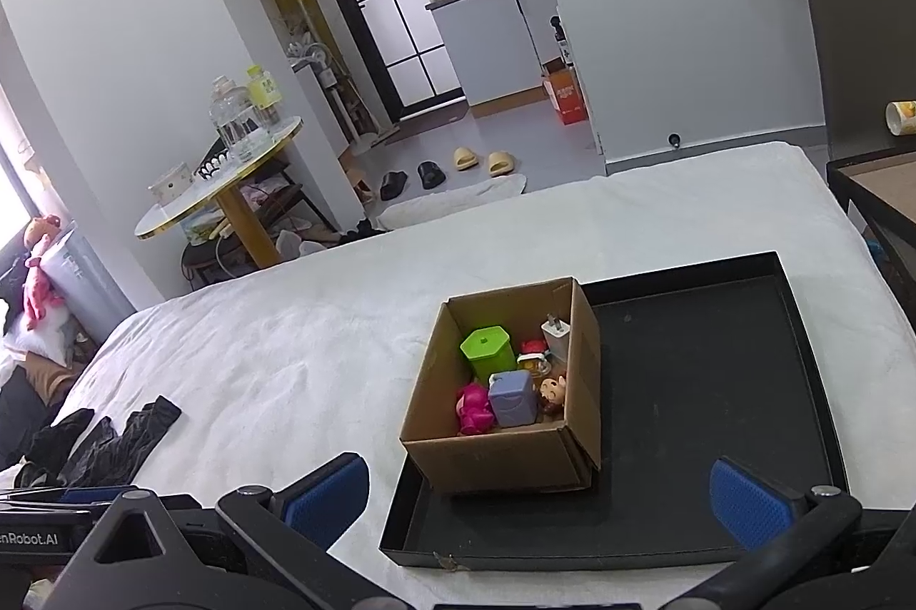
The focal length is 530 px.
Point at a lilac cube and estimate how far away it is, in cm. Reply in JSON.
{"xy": [514, 396], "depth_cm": 50.5}
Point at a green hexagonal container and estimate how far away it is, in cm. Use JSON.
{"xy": [486, 349], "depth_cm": 55.8}
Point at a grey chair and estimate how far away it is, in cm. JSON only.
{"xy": [894, 46], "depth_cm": 68.3}
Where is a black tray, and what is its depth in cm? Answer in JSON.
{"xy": [708, 387], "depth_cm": 50.0}
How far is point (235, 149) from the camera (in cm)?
104.1
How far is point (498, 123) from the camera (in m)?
2.701
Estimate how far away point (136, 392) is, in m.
0.924
